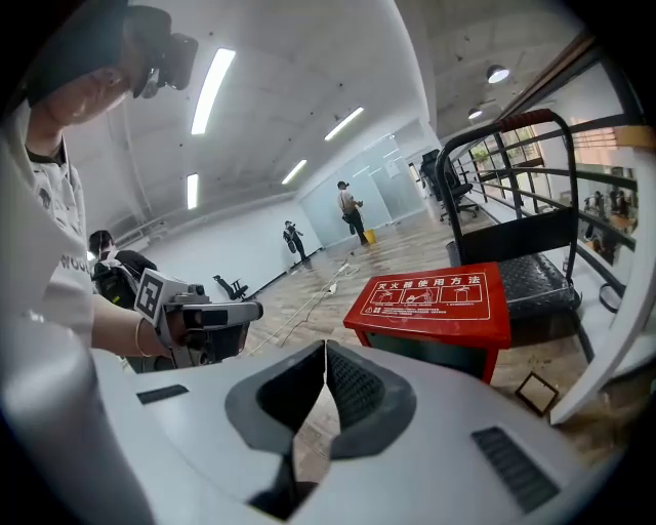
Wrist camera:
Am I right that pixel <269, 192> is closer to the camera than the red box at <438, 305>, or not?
No

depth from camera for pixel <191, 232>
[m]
Pixel <191, 232> appears at a camera distance of 3.719 m.

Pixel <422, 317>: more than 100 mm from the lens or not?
Yes

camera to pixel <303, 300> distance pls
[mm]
The distance from the camera to pixel <303, 300> is 2224 mm.

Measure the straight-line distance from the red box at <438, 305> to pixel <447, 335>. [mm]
Measured point to point, the red box at <438, 305> and pixel <447, 335> are 74 mm apart.

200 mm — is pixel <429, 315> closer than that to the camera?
No

